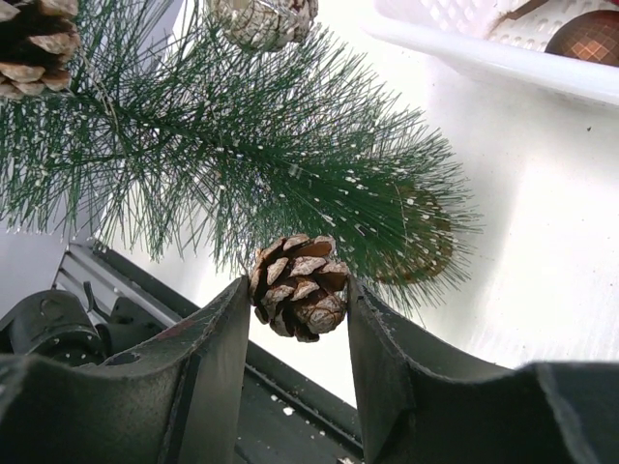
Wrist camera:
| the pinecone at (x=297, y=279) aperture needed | 0.032 meters |
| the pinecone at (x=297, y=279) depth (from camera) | 0.135 meters |
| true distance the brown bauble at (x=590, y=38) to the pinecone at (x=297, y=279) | 0.213 meters |
